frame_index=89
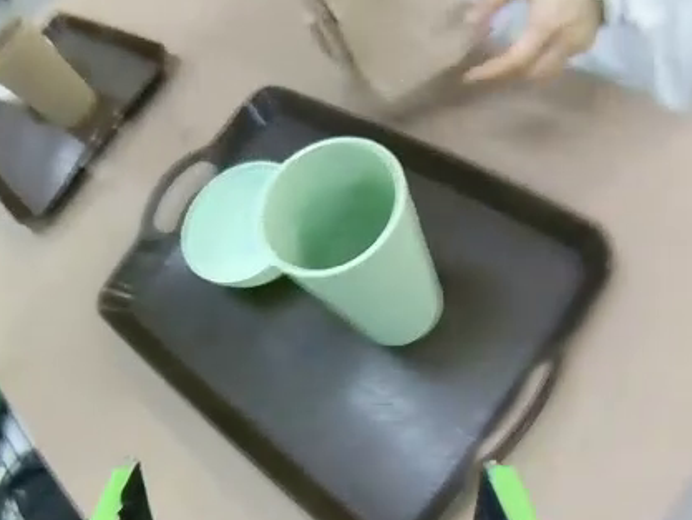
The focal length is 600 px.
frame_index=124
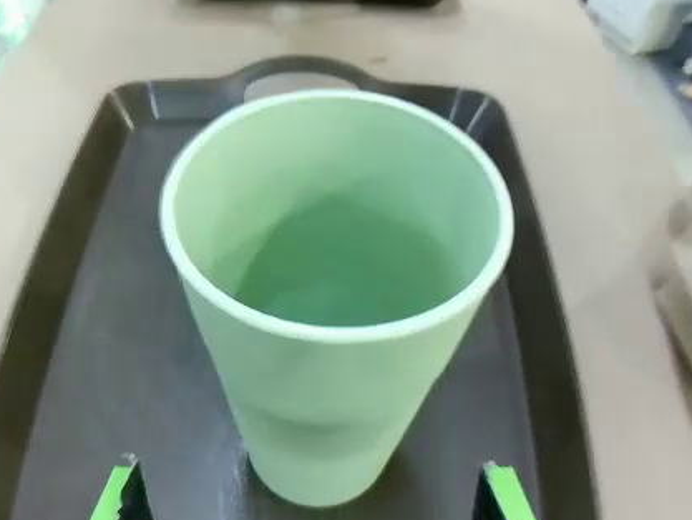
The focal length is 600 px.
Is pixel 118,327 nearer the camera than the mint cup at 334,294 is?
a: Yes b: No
b

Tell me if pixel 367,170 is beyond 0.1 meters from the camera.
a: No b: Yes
b

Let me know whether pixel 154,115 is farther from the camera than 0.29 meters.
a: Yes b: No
a

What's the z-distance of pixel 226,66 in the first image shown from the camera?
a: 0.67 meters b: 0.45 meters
a

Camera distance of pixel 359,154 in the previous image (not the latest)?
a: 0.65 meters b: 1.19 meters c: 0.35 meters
c

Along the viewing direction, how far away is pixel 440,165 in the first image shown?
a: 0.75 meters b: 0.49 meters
b

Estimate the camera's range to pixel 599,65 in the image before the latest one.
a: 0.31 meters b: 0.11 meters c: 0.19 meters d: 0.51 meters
d

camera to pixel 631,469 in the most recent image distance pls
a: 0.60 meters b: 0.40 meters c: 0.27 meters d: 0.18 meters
c

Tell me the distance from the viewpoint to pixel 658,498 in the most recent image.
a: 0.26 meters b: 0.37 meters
a

